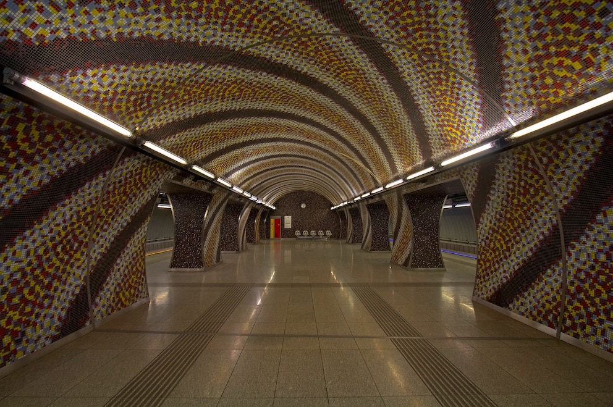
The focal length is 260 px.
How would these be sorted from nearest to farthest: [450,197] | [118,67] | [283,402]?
1. [283,402]
2. [118,67]
3. [450,197]

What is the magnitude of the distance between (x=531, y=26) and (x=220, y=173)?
29.8 ft

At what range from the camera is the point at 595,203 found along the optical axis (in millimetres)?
3805

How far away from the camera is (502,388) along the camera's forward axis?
304 cm

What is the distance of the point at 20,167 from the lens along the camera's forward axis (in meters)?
3.31

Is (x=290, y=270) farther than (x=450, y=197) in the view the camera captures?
No

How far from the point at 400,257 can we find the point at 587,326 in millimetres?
7501

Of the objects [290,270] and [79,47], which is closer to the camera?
[79,47]

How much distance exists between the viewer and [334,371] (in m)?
3.36

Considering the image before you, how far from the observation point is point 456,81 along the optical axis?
4.20m

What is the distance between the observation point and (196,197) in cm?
1032

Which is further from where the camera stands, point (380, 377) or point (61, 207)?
point (61, 207)

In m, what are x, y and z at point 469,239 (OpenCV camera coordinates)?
(9.78, 2.18, 15.66)

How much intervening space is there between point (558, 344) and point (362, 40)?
5.63 meters

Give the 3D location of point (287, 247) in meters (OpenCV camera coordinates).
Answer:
(-1.49, 3.48, 20.75)

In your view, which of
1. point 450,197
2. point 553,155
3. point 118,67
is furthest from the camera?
point 450,197

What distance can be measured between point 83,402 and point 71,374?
805mm

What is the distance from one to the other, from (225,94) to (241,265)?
8377mm

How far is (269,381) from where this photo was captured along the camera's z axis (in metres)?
3.16

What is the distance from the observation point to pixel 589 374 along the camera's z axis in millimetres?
3322

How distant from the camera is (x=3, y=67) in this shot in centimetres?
256

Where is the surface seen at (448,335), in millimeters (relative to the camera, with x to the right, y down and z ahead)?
(2438, 2263, 4500)

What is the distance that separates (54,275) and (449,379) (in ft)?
19.2
